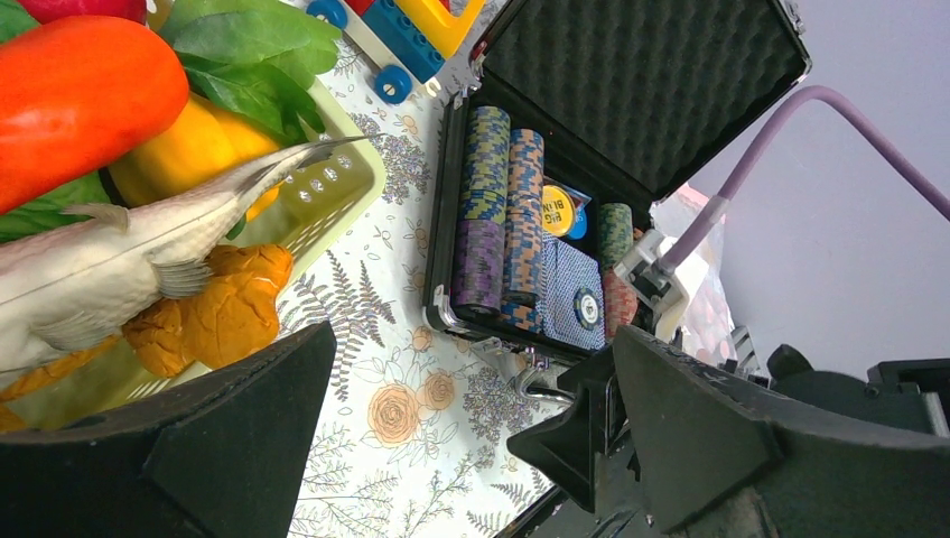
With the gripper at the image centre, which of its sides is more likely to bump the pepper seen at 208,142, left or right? Left
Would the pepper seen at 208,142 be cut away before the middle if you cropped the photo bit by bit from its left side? Yes
